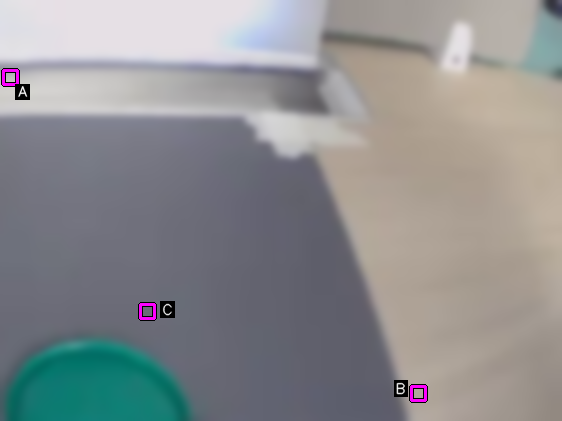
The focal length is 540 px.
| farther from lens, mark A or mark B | mark A |
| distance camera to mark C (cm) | 27.2 |
